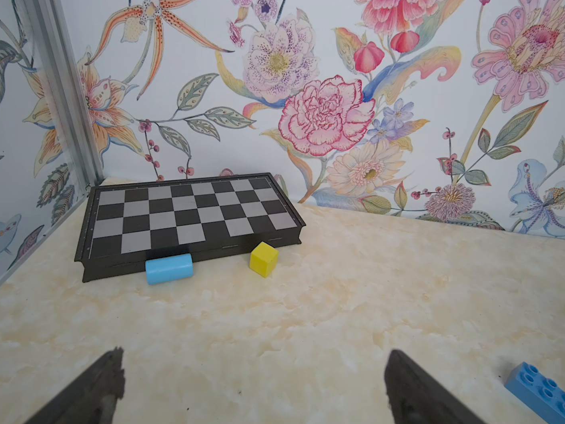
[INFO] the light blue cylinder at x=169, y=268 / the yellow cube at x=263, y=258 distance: 5 inches.
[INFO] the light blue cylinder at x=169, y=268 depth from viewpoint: 13 inches.
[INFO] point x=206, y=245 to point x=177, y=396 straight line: 7 inches.
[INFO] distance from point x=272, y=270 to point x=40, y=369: 11 inches.
